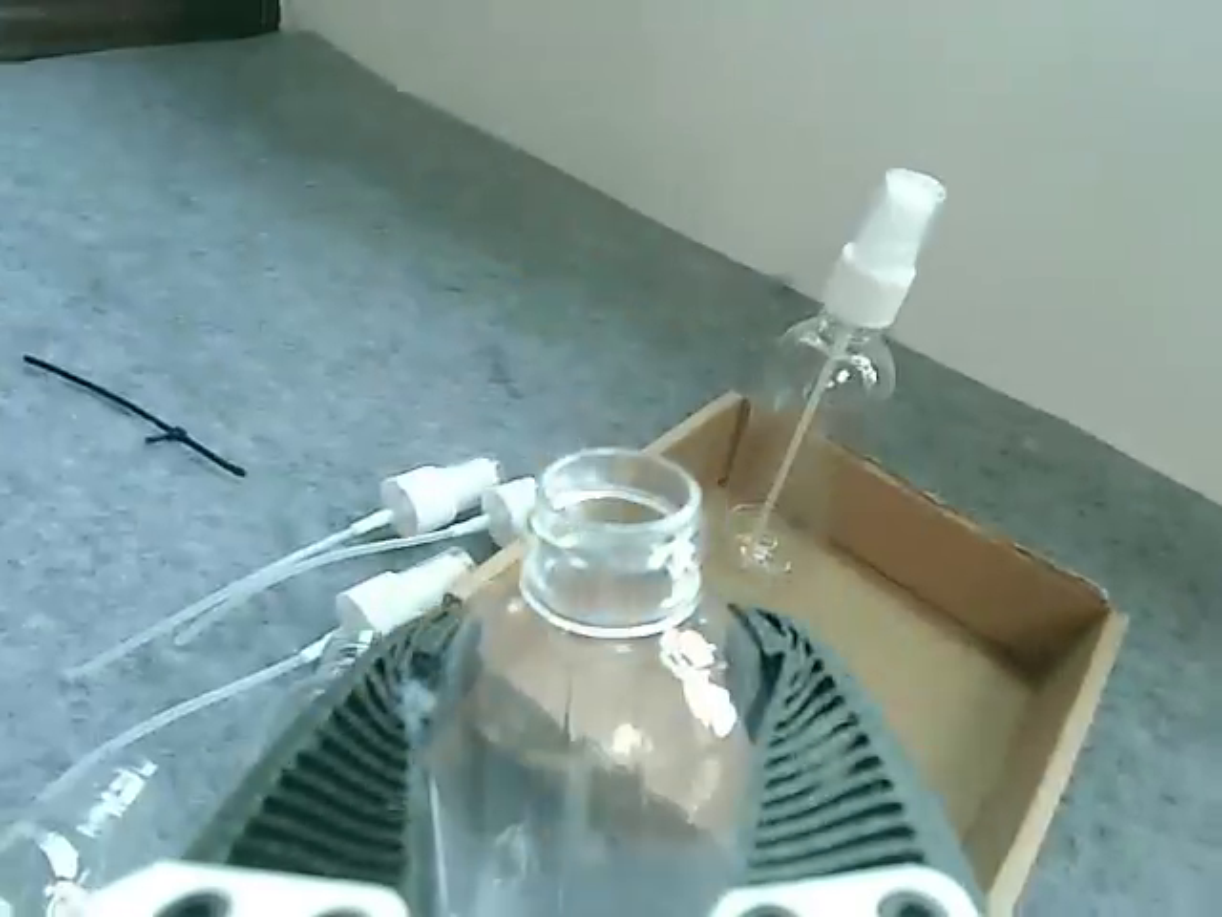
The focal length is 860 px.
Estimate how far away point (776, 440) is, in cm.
28.1
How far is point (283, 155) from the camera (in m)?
0.501
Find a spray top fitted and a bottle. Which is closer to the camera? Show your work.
Spray top fitted: at (871, 277), depth ≈ 24.2 cm
Bottle: at (587, 755), depth ≈ 9.6 cm
Compare the depths: 9.6 < 24.2
Answer: bottle
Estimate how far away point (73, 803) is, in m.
0.214
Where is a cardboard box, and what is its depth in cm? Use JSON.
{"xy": [982, 648], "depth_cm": 30.3}
